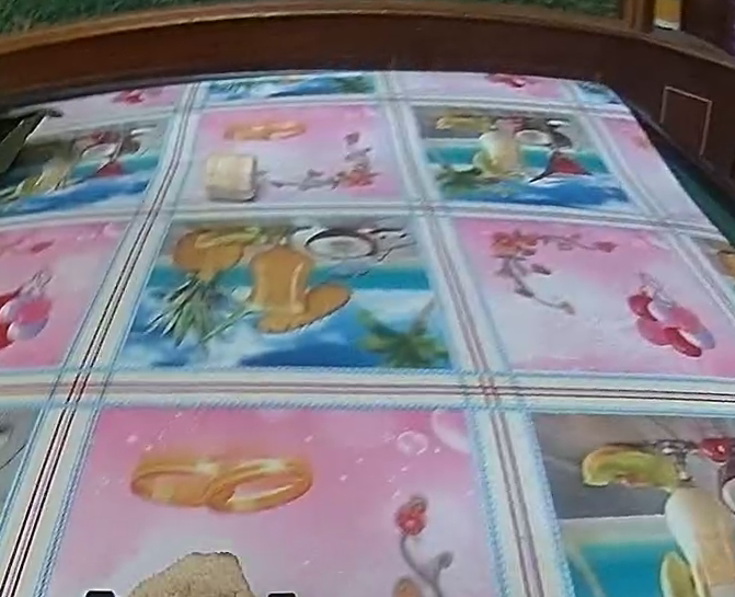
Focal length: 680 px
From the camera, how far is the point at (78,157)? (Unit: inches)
16.7 inches.

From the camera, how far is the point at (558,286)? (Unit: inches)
12.0 inches.

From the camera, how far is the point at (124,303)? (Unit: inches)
10.7 inches.

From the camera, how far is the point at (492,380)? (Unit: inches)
9.5 inches.

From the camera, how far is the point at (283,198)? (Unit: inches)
14.4 inches.

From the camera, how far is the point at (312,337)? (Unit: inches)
10.1 inches.

